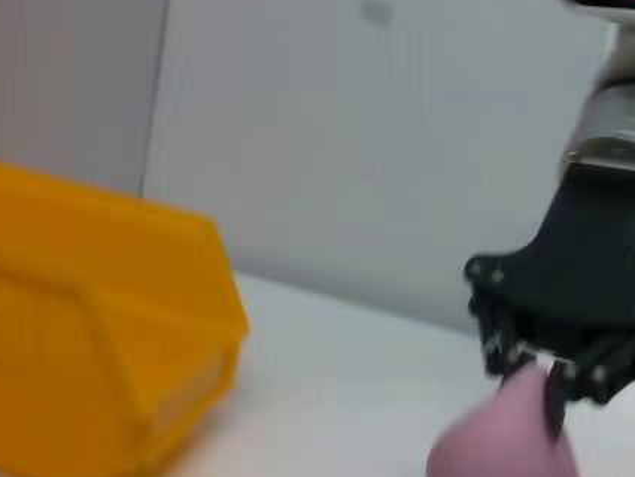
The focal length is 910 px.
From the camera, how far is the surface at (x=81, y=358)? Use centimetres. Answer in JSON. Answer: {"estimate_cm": 42.8}
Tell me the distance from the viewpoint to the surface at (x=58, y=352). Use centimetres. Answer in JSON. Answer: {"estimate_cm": 43.1}
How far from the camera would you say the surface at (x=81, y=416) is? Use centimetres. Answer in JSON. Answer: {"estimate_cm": 43.7}
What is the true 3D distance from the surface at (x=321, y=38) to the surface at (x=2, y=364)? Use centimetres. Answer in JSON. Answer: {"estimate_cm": 47.8}
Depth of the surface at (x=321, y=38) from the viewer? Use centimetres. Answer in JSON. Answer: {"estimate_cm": 82.5}
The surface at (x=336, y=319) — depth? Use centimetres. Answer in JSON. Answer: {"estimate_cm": 78.4}
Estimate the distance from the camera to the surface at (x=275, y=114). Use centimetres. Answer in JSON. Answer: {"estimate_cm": 84.9}
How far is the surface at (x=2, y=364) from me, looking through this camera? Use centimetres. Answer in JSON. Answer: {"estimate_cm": 44.4}
